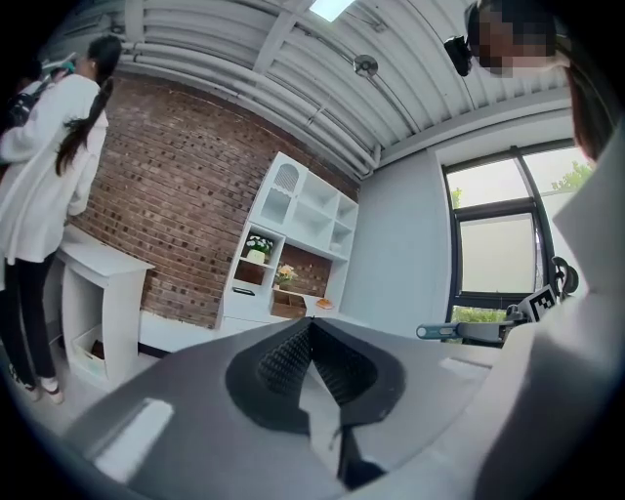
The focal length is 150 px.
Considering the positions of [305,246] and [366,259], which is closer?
[305,246]

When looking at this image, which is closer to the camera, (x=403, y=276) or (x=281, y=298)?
(x=281, y=298)

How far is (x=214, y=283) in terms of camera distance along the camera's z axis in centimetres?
105.6

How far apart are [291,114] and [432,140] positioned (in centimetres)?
163.2

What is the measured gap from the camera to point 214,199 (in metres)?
1.081

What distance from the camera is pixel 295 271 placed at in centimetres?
146.8

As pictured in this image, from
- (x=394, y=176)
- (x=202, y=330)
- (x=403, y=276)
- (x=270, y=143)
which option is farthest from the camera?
(x=394, y=176)

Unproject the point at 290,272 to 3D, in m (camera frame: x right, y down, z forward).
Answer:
(-0.171, 0.202, 1.133)

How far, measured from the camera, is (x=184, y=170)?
0.924m

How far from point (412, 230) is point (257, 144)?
182.0cm

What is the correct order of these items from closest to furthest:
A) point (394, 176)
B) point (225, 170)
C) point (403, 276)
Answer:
point (225, 170), point (403, 276), point (394, 176)

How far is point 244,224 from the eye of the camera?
1.222 meters

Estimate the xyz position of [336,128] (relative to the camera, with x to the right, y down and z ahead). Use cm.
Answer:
(25.6, -126.6, 131.0)

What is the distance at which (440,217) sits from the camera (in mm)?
1087

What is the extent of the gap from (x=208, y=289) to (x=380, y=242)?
1.756m

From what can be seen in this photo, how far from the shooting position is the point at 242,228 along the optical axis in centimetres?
121.2

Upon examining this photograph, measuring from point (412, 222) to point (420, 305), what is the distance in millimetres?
817

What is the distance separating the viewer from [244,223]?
122.2cm

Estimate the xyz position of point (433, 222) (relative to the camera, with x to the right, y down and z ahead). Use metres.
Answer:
(1.145, -0.238, 1.162)

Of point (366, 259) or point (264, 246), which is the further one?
point (366, 259)

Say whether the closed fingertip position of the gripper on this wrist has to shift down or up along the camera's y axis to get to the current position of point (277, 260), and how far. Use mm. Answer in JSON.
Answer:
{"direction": "down", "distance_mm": 42}

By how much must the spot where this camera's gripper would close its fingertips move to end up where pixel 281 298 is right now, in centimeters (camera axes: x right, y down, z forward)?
(-19.1, 25.4, 73.6)

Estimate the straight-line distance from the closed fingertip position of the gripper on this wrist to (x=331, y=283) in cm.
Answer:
146.4

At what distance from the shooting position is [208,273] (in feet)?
3.398

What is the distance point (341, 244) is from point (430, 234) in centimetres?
89.1

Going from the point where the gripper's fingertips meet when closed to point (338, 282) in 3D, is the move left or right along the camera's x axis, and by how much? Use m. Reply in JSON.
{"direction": "right", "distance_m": 0.254}

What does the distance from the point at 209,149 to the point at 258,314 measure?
1440 mm
